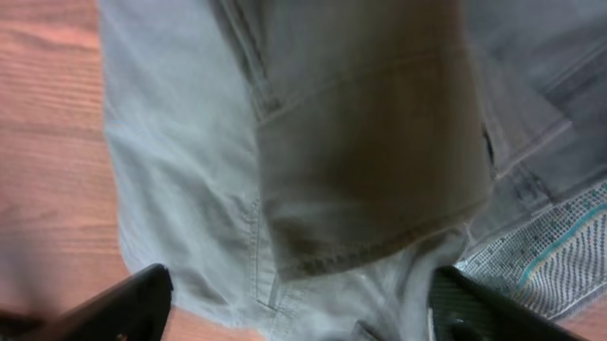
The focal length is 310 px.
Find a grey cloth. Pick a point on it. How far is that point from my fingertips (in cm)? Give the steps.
Where the fingertips would meet: pixel (300, 282), depth ≈ 9.5 cm
Grey cloth: pixel (298, 109), depth ≈ 17.3 cm
Forward = object depth - fingertip depth = 17.3 - 9.5 = 7.8 cm
Right of the fingertips ≈ -0.1 cm
Down from the fingertips ≈ -6.8 cm
Total distance = √(forward² + right² + down²) = √(7.8² + (-0.1)² + (-6.8)²) = 10.3 cm
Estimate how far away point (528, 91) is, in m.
0.157
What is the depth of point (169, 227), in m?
0.244
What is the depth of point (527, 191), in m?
0.177
